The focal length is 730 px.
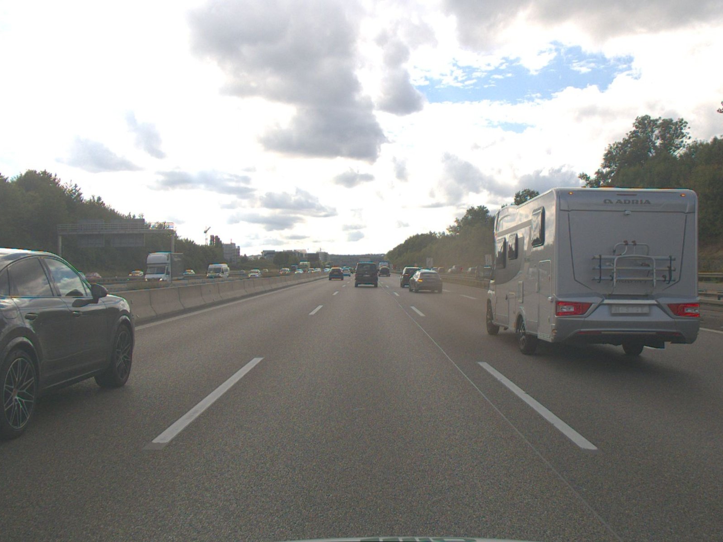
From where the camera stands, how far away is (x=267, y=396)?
8691 millimetres

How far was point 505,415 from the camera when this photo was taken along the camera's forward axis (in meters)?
7.66

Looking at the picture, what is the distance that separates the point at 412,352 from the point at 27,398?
7552 millimetres

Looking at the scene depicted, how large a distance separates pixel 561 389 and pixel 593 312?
138 cm

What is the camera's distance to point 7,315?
6513 millimetres

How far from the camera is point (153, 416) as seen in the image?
7.53 meters

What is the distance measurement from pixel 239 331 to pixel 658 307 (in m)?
10.4

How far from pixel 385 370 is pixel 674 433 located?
193 inches

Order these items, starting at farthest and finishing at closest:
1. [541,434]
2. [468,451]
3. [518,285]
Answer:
[518,285]
[541,434]
[468,451]

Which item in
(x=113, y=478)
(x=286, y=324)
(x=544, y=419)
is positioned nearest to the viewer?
(x=113, y=478)

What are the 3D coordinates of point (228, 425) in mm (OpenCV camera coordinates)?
(-1292, 1433, 7152)

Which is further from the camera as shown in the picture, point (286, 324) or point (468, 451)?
point (286, 324)

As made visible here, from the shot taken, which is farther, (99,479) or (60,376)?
(60,376)

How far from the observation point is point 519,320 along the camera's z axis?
13.7 m

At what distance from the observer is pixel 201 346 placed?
14.4 m

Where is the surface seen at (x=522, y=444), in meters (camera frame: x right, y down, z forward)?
(1.41, 1.45, 6.35)

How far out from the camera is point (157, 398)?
28.1ft

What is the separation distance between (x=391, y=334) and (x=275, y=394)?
8.20 metres

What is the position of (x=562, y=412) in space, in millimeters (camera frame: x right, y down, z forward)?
(2185, 1461, 7862)

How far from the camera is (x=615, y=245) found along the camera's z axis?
10.2 m

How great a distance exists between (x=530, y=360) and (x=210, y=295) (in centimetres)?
2067

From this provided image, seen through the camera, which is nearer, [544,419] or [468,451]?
[468,451]

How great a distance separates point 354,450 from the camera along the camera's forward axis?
6087 millimetres
